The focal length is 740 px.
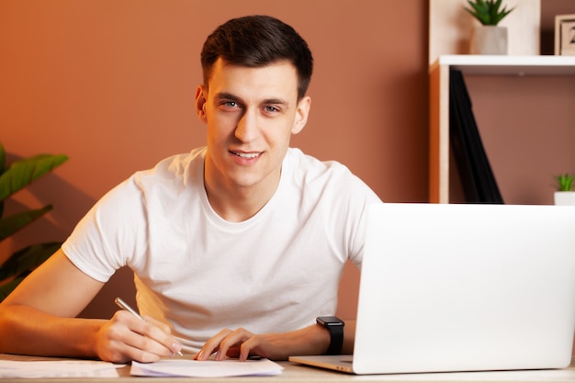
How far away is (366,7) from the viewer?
300cm

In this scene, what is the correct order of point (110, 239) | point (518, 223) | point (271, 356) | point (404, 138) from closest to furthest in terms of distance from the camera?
point (518, 223) < point (271, 356) < point (110, 239) < point (404, 138)

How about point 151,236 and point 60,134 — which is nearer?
point 151,236

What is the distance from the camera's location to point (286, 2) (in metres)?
3.00

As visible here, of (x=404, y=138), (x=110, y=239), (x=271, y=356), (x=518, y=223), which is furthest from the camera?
(x=404, y=138)

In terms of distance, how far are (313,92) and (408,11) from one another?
19.7 inches

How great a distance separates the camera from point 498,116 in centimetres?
300

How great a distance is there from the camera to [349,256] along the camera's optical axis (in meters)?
2.00

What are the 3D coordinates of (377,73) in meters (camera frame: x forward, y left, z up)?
(2.99, -0.37, 0.48)

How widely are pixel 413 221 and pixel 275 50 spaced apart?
0.78 meters

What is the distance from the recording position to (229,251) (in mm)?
1894

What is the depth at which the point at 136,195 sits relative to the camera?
190 centimetres

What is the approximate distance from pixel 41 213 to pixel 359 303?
6.46 ft

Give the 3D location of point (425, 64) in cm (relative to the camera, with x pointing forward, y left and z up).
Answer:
(298, -56, 51)

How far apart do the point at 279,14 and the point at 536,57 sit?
3.32ft

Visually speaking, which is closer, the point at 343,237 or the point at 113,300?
the point at 343,237

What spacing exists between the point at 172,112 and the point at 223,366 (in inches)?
75.8

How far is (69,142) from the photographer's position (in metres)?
3.02

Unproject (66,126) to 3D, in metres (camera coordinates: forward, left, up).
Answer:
(3.03, 0.90, 0.27)

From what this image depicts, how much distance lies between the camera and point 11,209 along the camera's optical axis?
3.04 m

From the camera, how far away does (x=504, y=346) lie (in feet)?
4.00

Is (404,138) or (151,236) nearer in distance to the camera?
(151,236)

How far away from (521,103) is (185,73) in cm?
137
